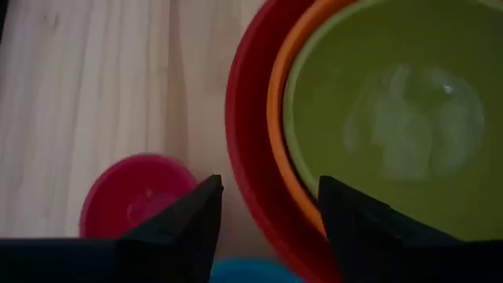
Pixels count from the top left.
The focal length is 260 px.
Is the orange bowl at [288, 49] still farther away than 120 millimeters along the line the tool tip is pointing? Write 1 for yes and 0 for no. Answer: 0
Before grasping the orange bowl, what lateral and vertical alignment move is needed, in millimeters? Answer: right: 14 and up: 56
